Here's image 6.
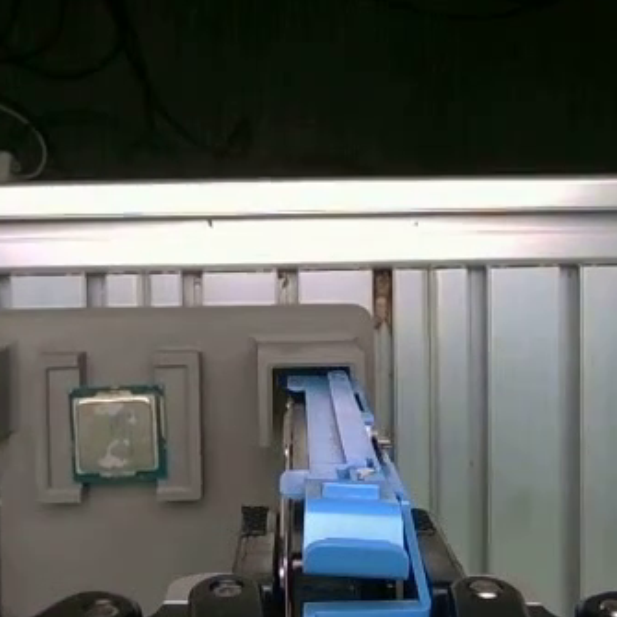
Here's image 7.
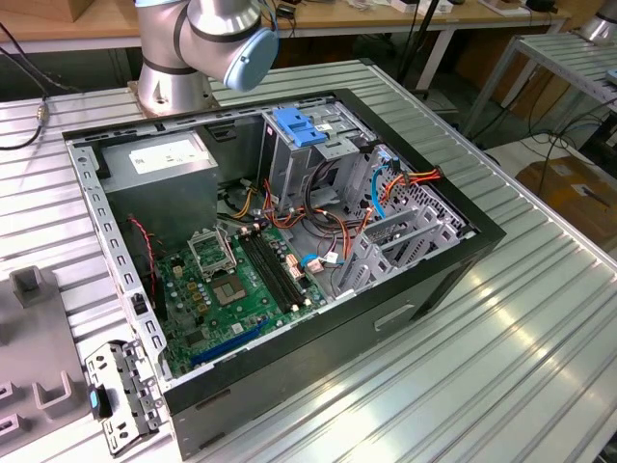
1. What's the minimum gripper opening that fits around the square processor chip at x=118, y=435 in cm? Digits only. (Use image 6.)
3.6
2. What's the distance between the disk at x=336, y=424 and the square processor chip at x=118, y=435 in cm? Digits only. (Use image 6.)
11.9
